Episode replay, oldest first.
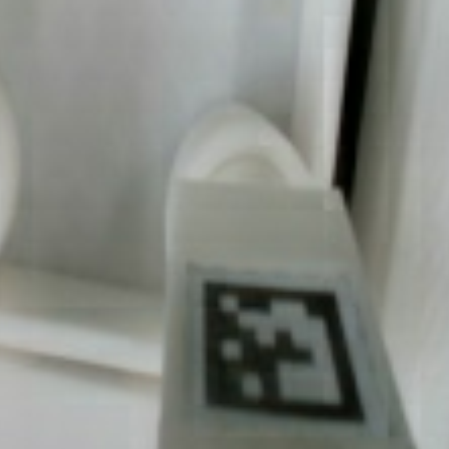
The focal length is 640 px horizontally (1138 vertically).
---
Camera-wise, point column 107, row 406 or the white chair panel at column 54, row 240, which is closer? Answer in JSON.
{"result": "point column 107, row 406"}
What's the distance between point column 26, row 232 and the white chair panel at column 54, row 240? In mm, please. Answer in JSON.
{"result_mm": 7}
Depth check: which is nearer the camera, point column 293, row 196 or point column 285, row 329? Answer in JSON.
{"result": "point column 285, row 329"}
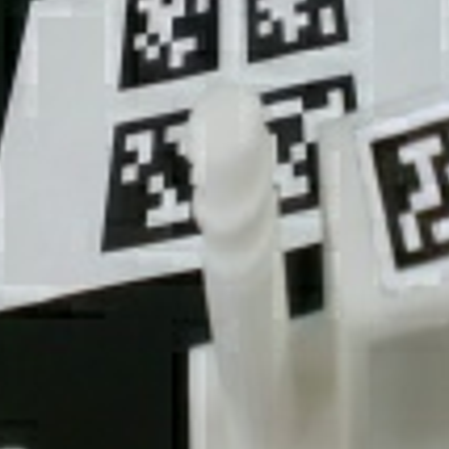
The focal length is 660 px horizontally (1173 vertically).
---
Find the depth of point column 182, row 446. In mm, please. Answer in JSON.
{"result_mm": 225}
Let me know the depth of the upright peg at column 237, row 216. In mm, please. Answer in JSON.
{"result_mm": 105}
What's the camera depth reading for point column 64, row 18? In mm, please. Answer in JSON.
{"result_mm": 355}
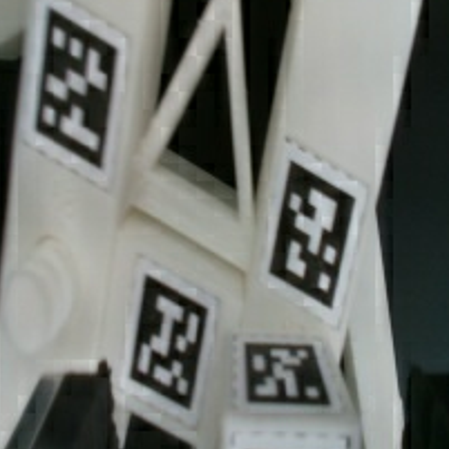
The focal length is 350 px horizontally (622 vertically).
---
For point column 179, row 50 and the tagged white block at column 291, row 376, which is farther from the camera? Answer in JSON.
{"result": "point column 179, row 50"}
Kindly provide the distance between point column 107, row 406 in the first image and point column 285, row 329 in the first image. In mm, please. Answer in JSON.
{"result_mm": 57}
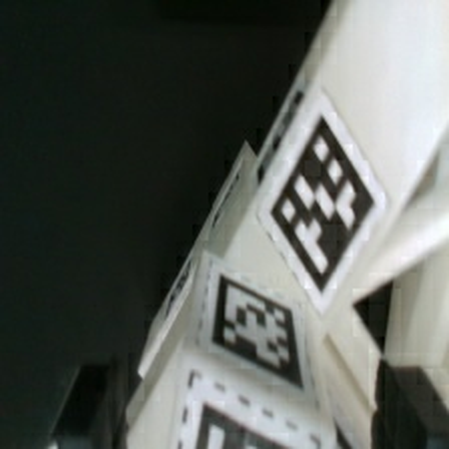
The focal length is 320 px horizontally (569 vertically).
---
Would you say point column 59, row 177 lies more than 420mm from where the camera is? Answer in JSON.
{"result": false}
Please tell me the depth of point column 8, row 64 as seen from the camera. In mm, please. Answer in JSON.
{"result_mm": 186}
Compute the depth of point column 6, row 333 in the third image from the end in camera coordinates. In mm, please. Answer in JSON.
{"result_mm": 263}
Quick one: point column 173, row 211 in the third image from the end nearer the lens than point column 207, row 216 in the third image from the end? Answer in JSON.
{"result": false}
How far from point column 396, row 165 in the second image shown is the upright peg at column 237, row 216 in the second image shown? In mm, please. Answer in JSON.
{"result_mm": 31}
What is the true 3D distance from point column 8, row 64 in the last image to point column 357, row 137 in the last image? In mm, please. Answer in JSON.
{"result_mm": 195}
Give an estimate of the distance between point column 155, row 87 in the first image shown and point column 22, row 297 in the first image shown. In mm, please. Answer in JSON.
{"result_mm": 43}
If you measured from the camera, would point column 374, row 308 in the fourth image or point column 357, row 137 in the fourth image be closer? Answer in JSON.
{"result": "point column 357, row 137 in the fourth image"}
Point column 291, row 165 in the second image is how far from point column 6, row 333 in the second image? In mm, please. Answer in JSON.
{"result_mm": 119}
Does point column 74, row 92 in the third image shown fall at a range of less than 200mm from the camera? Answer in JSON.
{"result": true}
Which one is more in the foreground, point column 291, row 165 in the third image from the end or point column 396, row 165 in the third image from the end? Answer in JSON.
{"result": "point column 396, row 165 in the third image from the end"}
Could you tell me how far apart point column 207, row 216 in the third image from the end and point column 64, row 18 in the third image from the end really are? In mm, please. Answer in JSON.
{"result_mm": 267}
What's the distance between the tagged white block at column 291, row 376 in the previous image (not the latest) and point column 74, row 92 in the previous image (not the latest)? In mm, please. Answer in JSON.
{"result_mm": 73}
